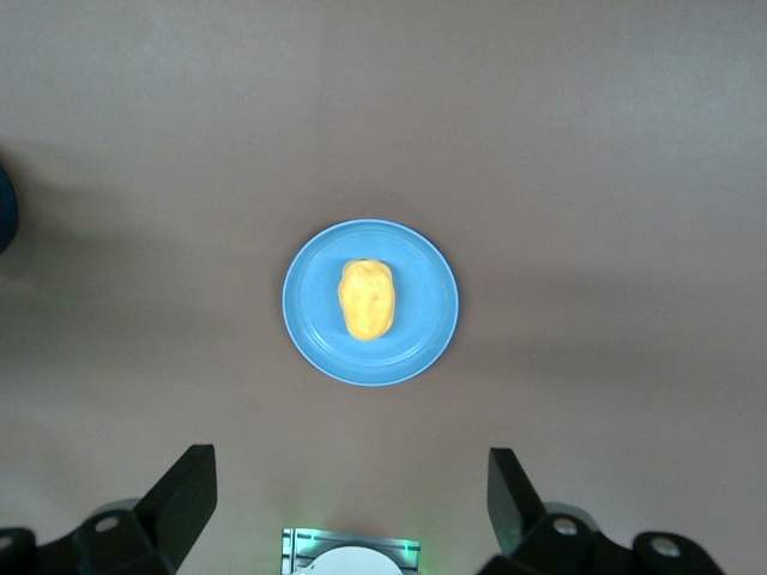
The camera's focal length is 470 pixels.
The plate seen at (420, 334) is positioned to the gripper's right.
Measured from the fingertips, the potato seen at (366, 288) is 0.331 m away.
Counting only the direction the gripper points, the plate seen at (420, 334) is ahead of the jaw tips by 0.386 m.
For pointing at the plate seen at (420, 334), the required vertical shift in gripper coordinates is down.
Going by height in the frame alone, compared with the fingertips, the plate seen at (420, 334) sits higher.
